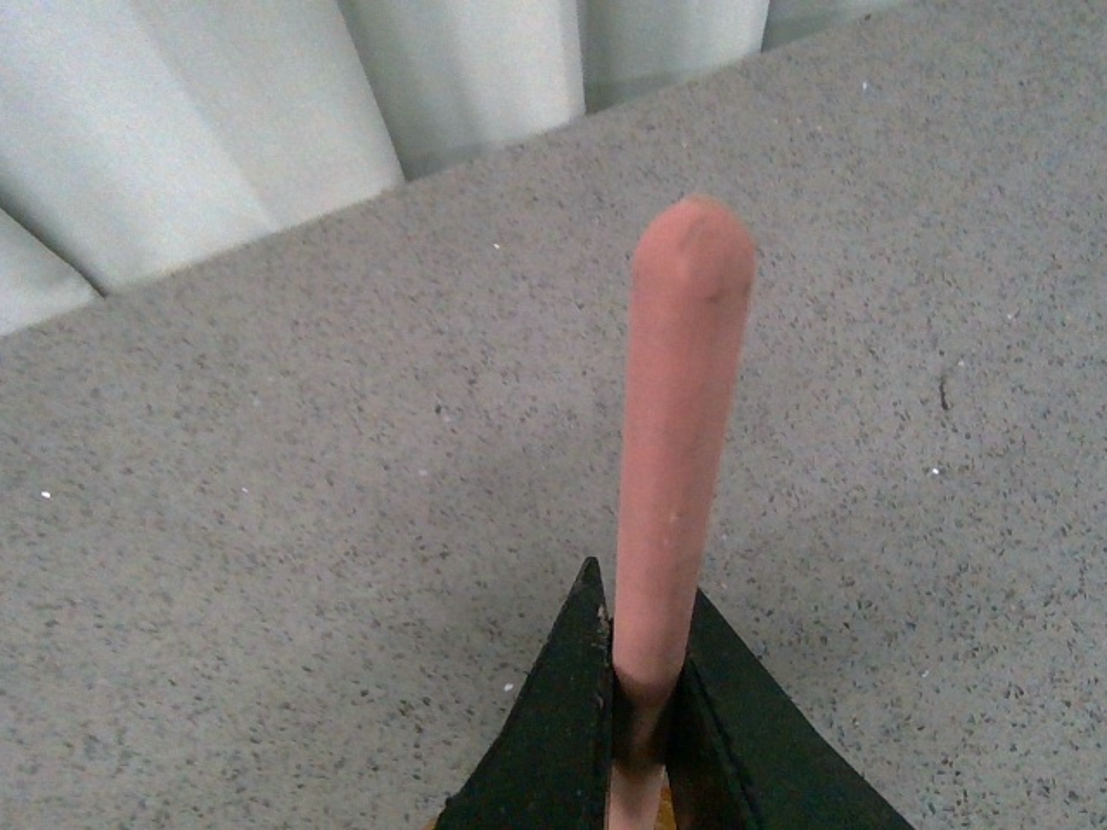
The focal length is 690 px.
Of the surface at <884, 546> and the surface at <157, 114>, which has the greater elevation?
surface at <157, 114>

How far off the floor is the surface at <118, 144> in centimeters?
6.4

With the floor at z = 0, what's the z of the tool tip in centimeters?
16.5

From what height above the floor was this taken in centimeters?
26.5

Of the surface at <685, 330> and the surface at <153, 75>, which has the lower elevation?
surface at <153, 75>

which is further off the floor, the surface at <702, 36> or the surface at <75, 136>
surface at <75, 136>

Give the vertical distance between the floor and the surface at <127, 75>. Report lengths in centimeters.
9.4

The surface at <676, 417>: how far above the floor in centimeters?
21.1

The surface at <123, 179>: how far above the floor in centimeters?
4.5

